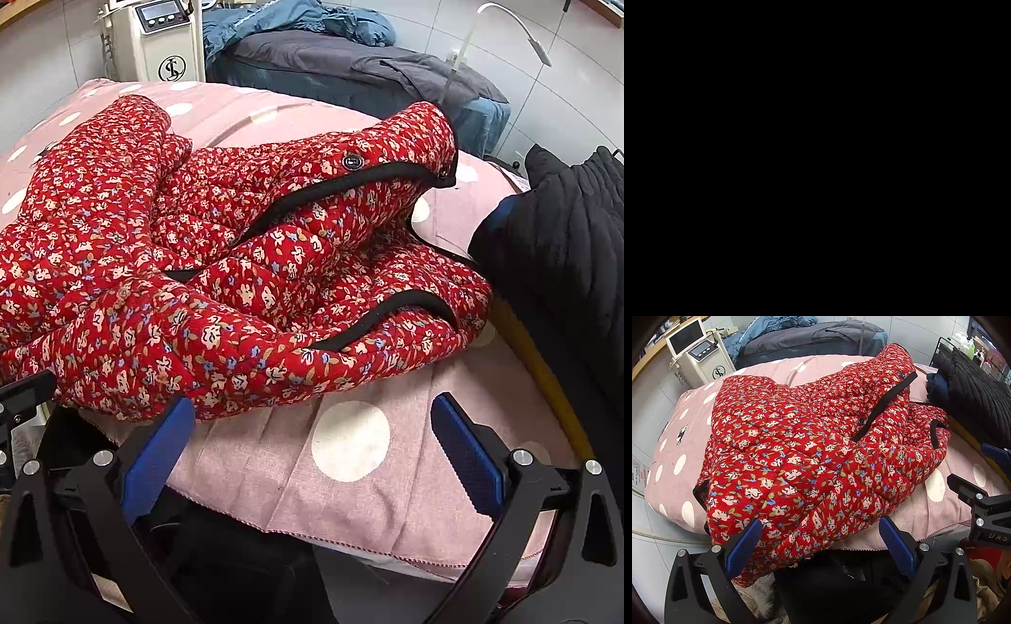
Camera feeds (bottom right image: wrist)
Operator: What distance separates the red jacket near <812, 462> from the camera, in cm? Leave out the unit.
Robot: 18.2
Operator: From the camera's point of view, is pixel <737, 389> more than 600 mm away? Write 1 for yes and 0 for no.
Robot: 0
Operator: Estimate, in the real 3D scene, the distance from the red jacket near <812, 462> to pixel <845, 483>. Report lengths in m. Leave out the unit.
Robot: 0.051
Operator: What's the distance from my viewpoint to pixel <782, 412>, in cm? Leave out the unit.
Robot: 21.4
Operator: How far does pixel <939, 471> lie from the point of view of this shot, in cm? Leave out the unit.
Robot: 28.5
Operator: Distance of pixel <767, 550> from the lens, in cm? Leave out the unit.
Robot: 15.1
